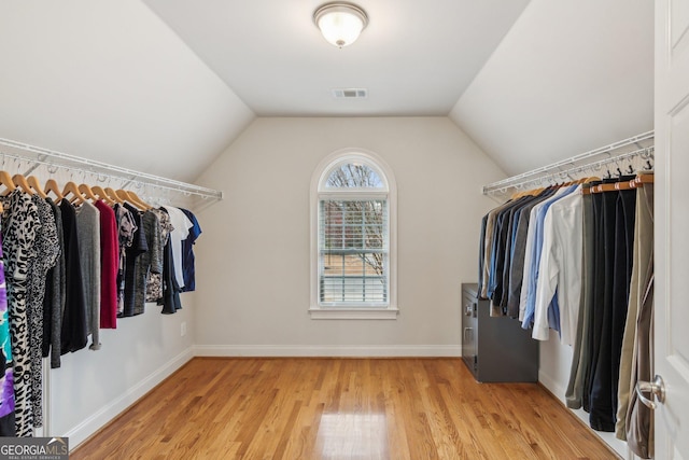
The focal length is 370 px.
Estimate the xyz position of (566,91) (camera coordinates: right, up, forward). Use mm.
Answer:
(1320, 825, 2211)

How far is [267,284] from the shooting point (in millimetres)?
3916

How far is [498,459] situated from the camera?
216cm

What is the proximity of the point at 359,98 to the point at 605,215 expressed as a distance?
2.23 meters

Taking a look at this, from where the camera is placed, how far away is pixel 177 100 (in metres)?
2.65

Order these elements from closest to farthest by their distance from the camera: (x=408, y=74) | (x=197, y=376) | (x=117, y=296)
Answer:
(x=117, y=296) → (x=408, y=74) → (x=197, y=376)

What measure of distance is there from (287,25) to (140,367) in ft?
9.16

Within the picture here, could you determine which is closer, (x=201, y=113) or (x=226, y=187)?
(x=201, y=113)

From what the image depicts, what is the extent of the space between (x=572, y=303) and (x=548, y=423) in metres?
1.19

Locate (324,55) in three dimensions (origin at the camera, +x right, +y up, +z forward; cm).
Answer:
(-14, 119, 254)

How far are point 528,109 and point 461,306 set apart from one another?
204cm

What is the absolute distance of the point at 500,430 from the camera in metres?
2.47

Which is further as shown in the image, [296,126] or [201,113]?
[296,126]

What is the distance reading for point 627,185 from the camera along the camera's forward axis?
1.62 meters

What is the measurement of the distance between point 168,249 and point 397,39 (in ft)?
6.99

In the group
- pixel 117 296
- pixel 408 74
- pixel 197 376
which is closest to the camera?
pixel 117 296

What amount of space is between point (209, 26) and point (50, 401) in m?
2.33

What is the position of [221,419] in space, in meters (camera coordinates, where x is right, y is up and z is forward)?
(-0.87, -1.34, 2.62)

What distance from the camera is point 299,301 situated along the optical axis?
392 centimetres

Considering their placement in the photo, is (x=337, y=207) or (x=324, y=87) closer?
(x=324, y=87)

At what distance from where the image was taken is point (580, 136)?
246 cm

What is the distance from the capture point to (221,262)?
3920 mm

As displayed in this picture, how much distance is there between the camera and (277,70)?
2.78 metres
